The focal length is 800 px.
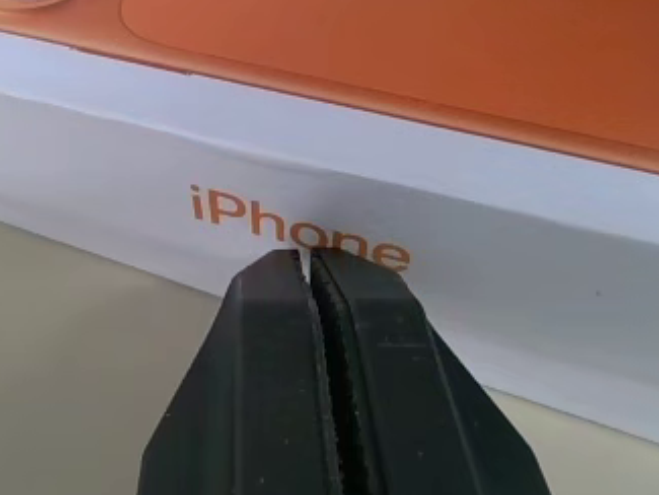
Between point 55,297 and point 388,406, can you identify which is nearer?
point 388,406

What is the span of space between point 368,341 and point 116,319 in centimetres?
6.2

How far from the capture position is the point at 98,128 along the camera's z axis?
0.10 meters

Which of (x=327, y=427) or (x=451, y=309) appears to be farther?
(x=451, y=309)

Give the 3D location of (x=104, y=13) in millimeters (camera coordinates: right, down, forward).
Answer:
(-30, -32, 104)

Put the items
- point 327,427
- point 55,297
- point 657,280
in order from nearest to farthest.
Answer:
point 327,427
point 657,280
point 55,297

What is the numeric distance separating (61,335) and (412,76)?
66mm

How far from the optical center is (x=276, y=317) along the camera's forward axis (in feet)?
0.25

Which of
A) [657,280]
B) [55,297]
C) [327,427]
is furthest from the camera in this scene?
[55,297]

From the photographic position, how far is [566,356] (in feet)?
0.35

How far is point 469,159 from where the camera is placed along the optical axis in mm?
90

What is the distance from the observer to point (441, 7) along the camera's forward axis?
0.10 meters

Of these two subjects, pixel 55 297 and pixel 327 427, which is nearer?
pixel 327 427

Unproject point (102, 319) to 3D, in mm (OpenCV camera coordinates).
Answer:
(-36, 11, 123)

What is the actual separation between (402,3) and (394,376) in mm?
55

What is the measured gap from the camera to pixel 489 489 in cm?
6.3

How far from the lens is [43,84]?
0.10 metres

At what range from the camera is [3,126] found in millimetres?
102

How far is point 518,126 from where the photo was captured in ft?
0.30

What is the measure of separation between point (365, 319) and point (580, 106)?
38mm

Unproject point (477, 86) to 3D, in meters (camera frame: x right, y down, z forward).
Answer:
(0.017, -0.019, 0.096)
